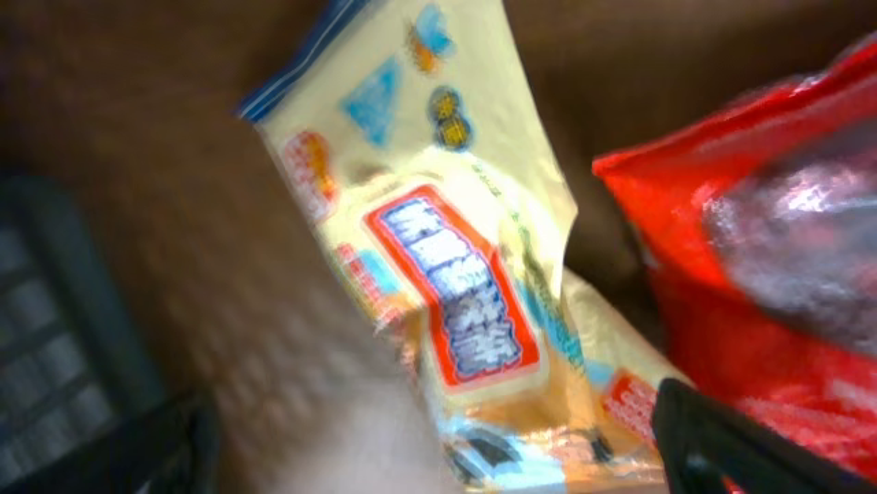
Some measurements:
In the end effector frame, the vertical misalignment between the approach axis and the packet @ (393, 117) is 2 in up.
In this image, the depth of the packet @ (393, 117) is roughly 6 in.
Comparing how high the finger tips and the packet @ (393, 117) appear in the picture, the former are lower.
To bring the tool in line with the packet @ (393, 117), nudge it left.
